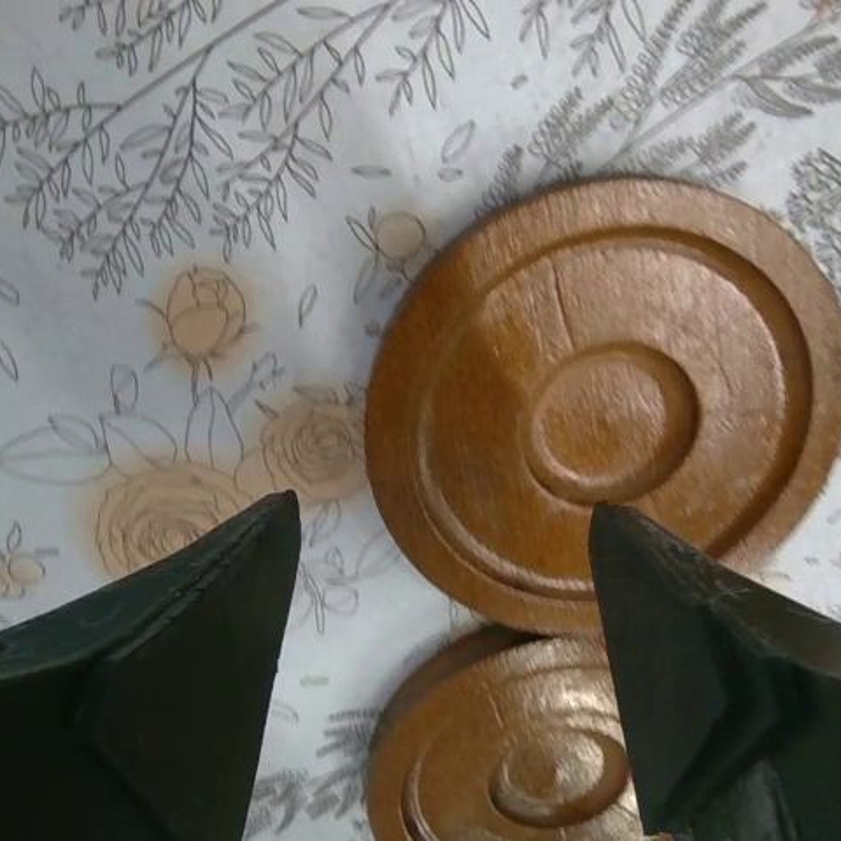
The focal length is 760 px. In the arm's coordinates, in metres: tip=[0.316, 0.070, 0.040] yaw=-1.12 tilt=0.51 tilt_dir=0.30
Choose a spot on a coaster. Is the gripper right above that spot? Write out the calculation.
Coaster: pixel (608, 400)
Spot straight below the gripper: (440, 480)
Offset right in the image ≈ 0.038 m
Offset up in the image ≈ 0.016 m
Image right, in the arm's axes = (cos(yaw), sin(yaw)) = (cos(-1.12), sin(-1.12)) = (0.436, -0.900)
Image up, in the arm's axes = (-sin(yaw), cos(yaw)) = (0.900, 0.436)
Move = offset right × image right + offset up × image up = 0.038 × (0.436, -0.900) + 0.016 × (0.900, 0.436) = (0.031, -0.027) m
Target = tip + move = (0.316, 0.070) + (0.031, -0.027) = (0.347, 0.043) m
Distance to move = √(0.031² + (-0.027)²) = 0.041 m
Lined up (within 0.02 m)? 0.041 ≥ 0.02, so no
